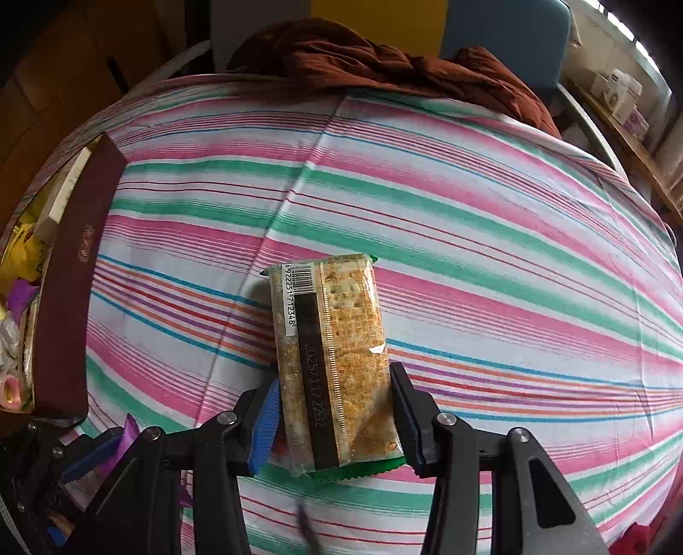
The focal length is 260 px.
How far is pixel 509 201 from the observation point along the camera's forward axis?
16.8 cm

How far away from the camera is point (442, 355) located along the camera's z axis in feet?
0.428

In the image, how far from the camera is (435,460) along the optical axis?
0.060 metres

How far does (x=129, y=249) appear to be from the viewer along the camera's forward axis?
156 millimetres

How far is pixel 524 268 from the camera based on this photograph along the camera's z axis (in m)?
0.149

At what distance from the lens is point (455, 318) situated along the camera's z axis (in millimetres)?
138

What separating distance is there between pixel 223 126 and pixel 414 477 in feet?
1.036

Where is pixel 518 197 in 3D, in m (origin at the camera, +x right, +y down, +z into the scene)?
(0.154, -0.084, 0.170)

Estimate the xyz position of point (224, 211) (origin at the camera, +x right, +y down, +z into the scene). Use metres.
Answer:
(-0.076, -0.059, 0.162)

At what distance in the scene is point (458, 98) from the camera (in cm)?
19.1

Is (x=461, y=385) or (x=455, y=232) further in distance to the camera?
(x=455, y=232)

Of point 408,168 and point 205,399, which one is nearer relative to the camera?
point 205,399

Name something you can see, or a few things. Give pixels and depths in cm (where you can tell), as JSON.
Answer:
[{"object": "rumpled brown cloth", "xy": [384, 60]}, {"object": "dark red wall", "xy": [68, 299]}, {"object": "purple packet", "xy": [128, 431], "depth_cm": 11.0}]

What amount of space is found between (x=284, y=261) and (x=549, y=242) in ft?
0.671

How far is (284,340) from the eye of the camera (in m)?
0.108

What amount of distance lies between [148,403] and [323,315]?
0.395 ft

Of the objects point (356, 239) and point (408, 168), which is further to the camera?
point (408, 168)

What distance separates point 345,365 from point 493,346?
0.092 meters
